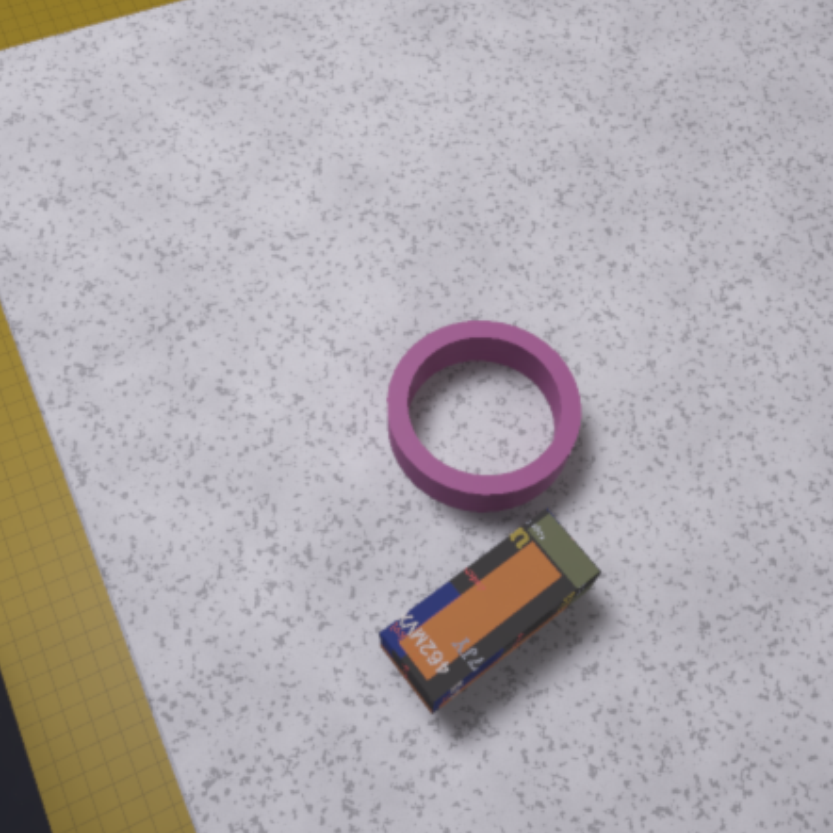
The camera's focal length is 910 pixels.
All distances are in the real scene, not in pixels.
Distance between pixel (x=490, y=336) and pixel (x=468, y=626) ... 152 mm
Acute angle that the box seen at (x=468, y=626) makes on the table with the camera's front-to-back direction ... 51 deg
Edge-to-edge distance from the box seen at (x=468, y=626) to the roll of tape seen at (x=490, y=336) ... 15 mm
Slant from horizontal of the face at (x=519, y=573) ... 0 deg
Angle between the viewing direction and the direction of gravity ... 27 deg
